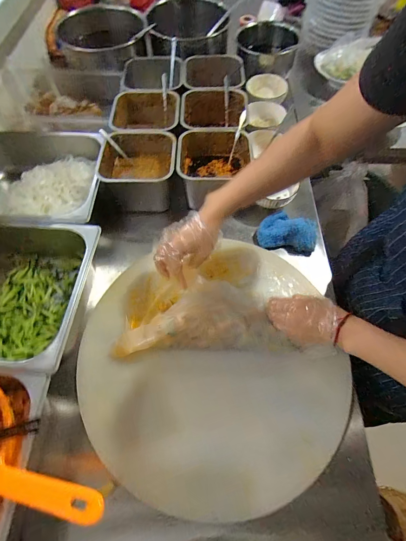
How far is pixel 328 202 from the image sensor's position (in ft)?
2.793

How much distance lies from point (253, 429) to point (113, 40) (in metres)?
1.179

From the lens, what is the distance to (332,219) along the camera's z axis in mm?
871

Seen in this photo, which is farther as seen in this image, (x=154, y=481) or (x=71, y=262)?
(x=71, y=262)

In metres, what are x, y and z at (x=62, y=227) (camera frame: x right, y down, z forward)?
(-0.260, -0.080, 0.522)

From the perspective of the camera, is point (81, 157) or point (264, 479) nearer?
point (264, 479)

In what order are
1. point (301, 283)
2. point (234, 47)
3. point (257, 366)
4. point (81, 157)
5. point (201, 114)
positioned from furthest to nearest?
point (234, 47) → point (201, 114) → point (81, 157) → point (301, 283) → point (257, 366)

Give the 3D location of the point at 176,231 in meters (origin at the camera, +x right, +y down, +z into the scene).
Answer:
(-0.043, -0.063, 0.454)

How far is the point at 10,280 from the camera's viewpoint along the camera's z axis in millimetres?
562

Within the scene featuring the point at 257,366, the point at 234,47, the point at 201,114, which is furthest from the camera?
the point at 234,47

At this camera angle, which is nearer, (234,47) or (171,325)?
(171,325)

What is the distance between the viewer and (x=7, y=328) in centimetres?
50.8

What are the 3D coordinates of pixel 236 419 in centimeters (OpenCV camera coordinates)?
(5.4, 24.3, 46.0)

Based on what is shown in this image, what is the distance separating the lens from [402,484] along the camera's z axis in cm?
106.5

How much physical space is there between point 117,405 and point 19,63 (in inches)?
34.08

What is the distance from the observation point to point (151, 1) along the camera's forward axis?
105.2cm

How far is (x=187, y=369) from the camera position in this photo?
488 mm

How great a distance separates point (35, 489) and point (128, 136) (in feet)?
2.081

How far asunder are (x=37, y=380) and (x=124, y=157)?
0.490 meters

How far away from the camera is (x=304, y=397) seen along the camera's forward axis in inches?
18.40

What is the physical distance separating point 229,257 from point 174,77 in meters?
0.584

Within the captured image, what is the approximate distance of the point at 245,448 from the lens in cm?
43.6

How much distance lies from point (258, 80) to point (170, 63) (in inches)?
9.99
